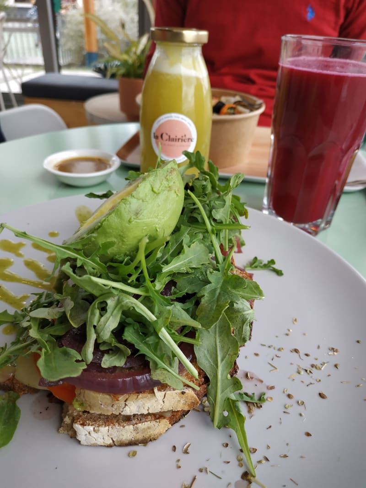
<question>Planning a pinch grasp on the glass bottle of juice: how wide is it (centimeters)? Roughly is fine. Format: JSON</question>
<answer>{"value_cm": 6}</answer>
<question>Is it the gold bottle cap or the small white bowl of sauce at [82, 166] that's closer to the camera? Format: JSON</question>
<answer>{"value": "gold bottle cap"}</answer>
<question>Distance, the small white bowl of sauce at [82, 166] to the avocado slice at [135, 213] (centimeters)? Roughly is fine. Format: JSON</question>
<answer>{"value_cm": 26}</answer>
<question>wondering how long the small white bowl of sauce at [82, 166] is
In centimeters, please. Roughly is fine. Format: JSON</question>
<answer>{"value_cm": 8}</answer>
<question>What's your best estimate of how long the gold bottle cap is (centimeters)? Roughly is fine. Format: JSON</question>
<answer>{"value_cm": 5}</answer>
